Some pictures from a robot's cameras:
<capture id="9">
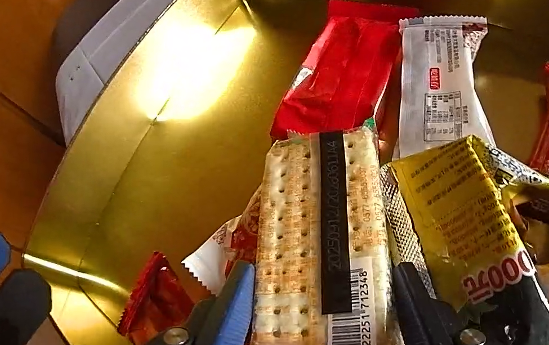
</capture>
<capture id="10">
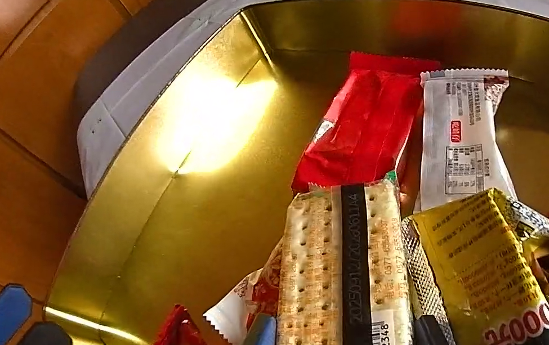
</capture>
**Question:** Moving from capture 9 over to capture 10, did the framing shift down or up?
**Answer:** up

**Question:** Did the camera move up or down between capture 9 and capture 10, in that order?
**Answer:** up

